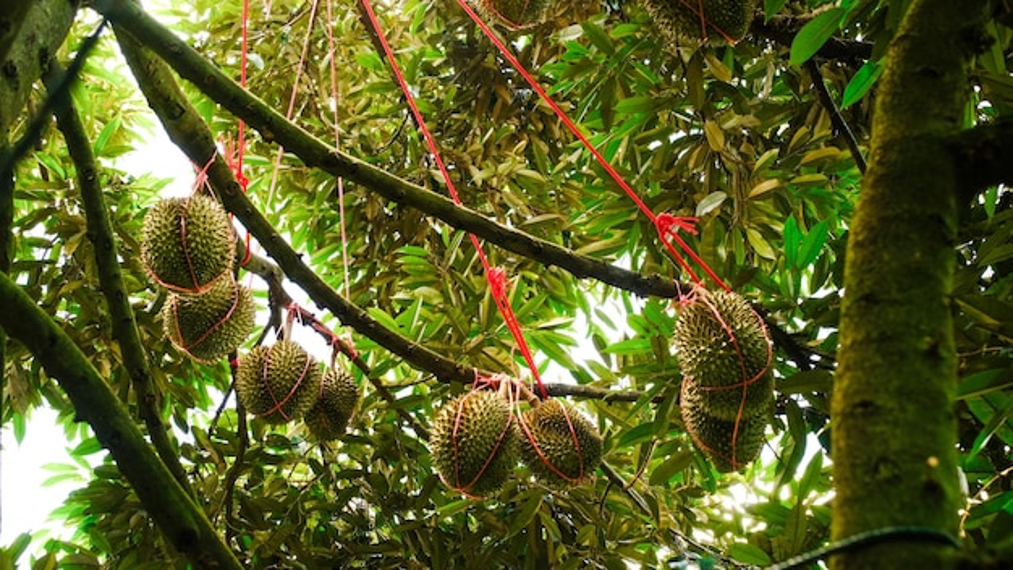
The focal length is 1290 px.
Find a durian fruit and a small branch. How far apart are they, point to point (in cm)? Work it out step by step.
Durian fruit: pixel (474, 442), depth ≈ 282.4 cm
Small branch: pixel (262, 230), depth ≈ 298.5 cm
Gap across the image ≈ 68.4 cm
Depth gap = 298.5 − 282.4 = 16.1 cm
Distance = √(gap across the image² + depth gap²) = √(68.4² + 16.1²) = 70.3 cm
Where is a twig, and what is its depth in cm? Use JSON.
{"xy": [110, 269], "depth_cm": 292.2}
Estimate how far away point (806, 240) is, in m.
3.227
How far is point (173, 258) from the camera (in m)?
2.919
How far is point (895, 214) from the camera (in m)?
1.803
